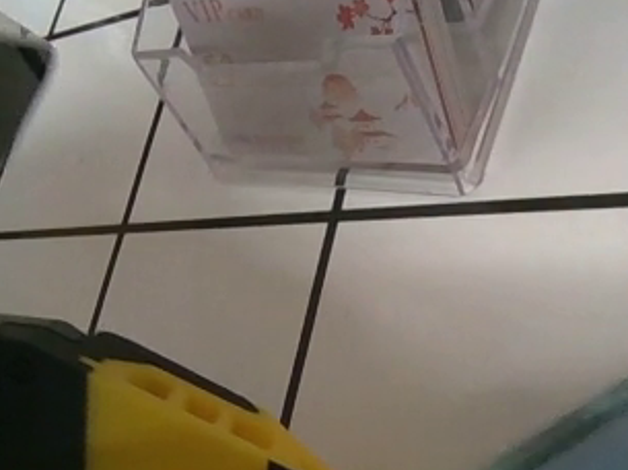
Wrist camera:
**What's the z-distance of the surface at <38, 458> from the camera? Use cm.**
16.1 cm from the camera.

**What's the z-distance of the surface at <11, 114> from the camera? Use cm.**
14.3 cm from the camera.

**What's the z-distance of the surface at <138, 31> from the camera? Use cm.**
35.5 cm from the camera.

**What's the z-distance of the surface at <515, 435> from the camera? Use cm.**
18.0 cm from the camera.

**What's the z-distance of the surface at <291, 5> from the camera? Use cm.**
22.1 cm from the camera.

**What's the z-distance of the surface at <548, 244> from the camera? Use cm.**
19.6 cm from the camera.

